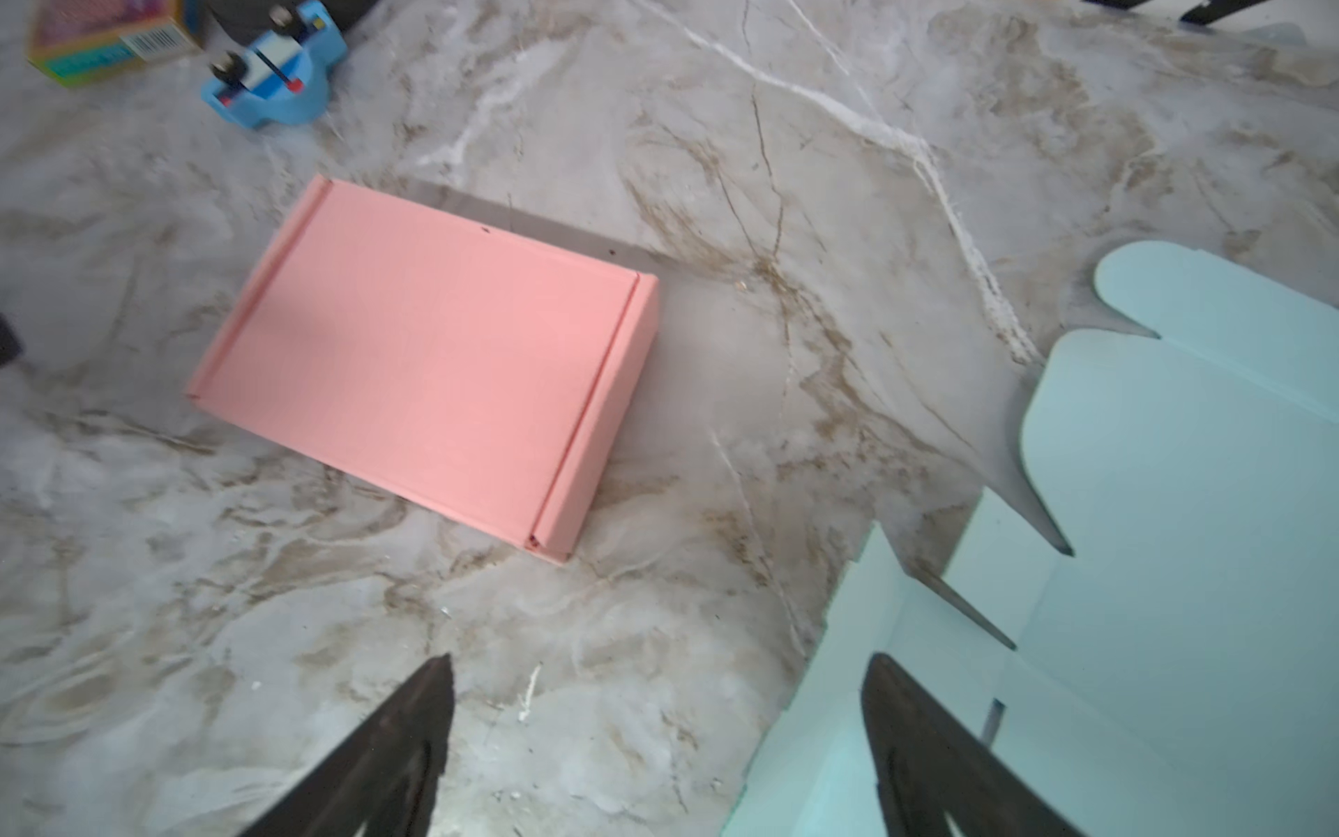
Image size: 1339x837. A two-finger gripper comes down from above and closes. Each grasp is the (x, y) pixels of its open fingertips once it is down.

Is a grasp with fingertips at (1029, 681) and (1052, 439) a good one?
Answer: No

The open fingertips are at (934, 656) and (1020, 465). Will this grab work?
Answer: Yes

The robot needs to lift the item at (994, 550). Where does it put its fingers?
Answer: [[947, 668], [1022, 462]]

